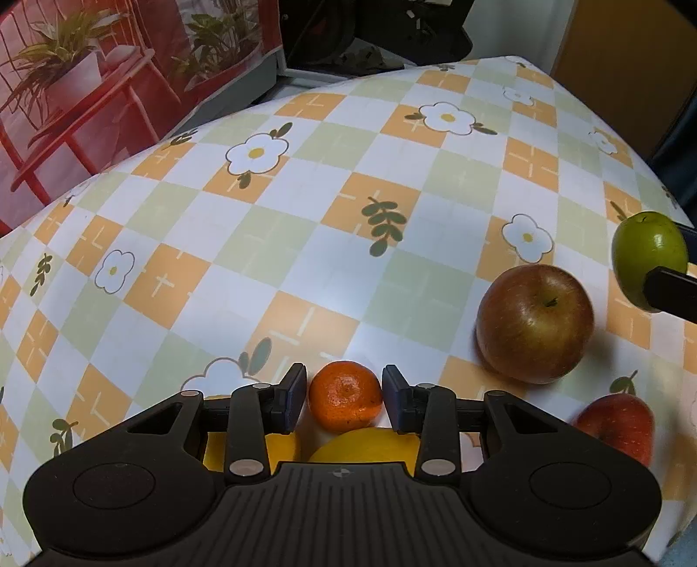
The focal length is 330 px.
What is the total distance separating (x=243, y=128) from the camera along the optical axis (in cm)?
27.9

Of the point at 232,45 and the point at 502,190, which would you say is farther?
the point at 232,45

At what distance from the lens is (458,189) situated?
0.232 meters

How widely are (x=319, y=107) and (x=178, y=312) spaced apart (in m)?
0.231

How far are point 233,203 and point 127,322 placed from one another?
0.122 metres

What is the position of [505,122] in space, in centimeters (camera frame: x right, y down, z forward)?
(16.6, -17.5, 26.8)

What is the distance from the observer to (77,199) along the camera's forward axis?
0.872ft

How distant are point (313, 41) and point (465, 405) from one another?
1.307m

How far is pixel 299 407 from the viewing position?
125 millimetres

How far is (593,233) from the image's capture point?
210 mm

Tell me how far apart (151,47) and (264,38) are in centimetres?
45.5

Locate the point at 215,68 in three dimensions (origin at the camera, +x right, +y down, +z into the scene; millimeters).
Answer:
(-374, -669, 745)

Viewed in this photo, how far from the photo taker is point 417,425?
0.341 feet

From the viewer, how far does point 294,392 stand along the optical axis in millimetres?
120

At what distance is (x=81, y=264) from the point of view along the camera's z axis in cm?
22.7

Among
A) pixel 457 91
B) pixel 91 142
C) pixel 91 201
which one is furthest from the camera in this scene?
pixel 91 142

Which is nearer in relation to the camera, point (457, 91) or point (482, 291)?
point (482, 291)
